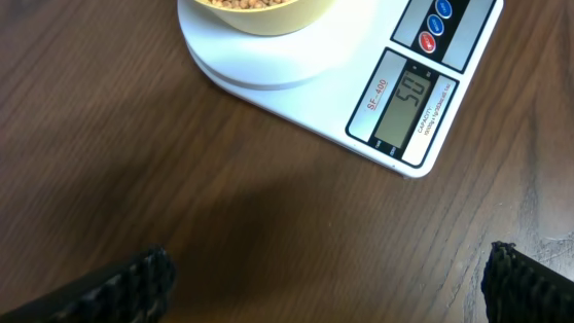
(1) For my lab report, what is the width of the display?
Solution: ~1.9 cm.
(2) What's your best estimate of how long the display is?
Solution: ~5.1 cm.
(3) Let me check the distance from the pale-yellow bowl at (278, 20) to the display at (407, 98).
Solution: ~9.6 cm.
